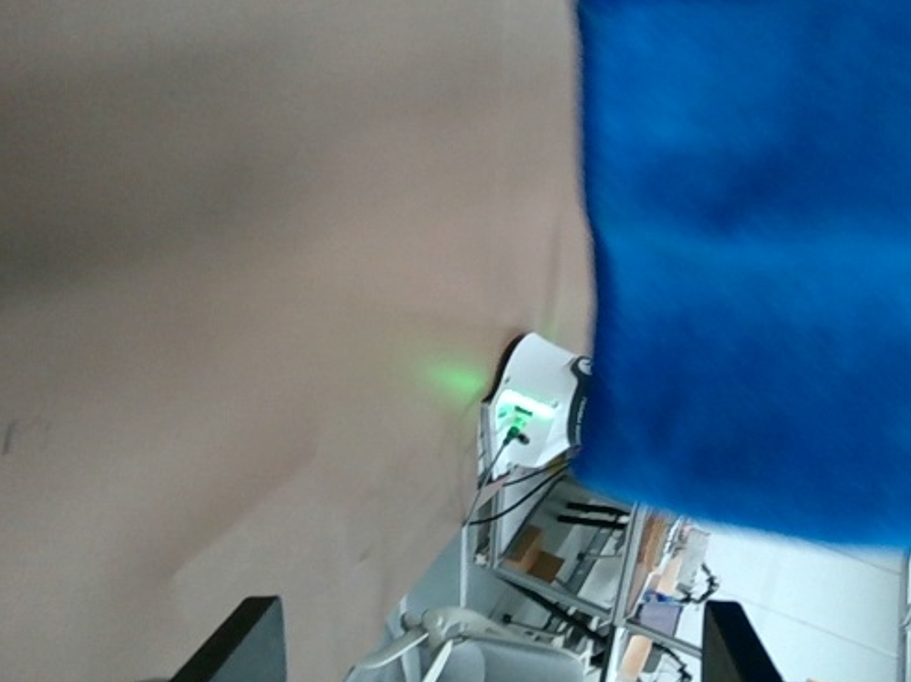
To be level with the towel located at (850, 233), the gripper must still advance 1.4 inches.
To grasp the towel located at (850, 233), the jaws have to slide right.
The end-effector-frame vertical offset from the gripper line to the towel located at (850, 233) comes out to 3.8 inches up.
